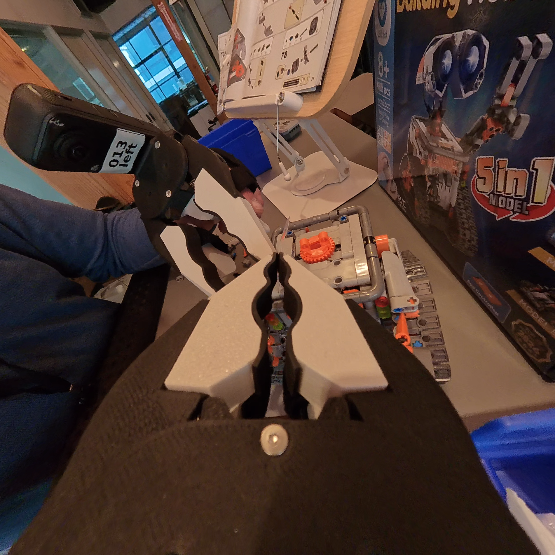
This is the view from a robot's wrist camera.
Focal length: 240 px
- Estimate how far from the lens the stand @ (343, 76) is. I need it in centimeters. Answer in JSON.
- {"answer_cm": 23.1}
- Estimate the camera's range to the sticker @ (284, 236). I need it in centimeters. Answer in JSON.
- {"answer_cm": 21.4}
- Say the depth of the model @ (346, 261). I need it in centimeters. Answer in JSON.
- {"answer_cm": 16.7}
- Could you estimate how far the dark blue kit box @ (467, 149) is from the camera in centimeters? Answer in JSON.
- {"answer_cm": 17.0}
- Does the spot at (191, 141) or the spot at (265, 93) sit farther from the camera? Answer in JSON.
- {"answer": "spot at (265, 93)"}
- Does the spot at (528, 375) or the spot at (317, 167) sit farther from the camera? Answer in JSON.
- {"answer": "spot at (317, 167)"}
- Next, the distance between the sticker @ (284, 236) and the model @ (346, 261). I need it in centimeters. Answer in JSON.
- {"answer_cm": 6.9}
- Does the spot at (146, 241) fall at a range of less than 70 centimetres from the camera? Answer in JSON.
- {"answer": true}
